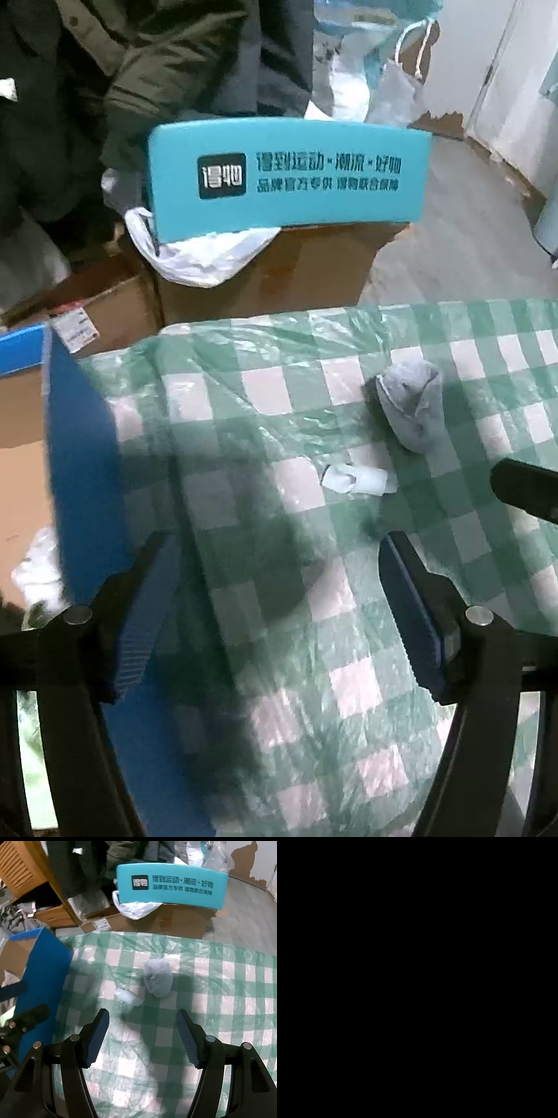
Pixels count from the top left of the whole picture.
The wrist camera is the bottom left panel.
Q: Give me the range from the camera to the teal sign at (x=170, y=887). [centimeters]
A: 32.2 cm.
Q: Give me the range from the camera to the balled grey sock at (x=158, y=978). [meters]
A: 0.207 m.
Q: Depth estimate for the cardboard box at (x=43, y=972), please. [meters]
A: 0.206 m.
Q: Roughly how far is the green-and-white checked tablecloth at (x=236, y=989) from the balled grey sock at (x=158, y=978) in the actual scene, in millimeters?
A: 162 mm.
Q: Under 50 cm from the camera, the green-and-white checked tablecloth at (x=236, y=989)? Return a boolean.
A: True
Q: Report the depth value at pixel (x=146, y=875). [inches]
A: 12.0 in.
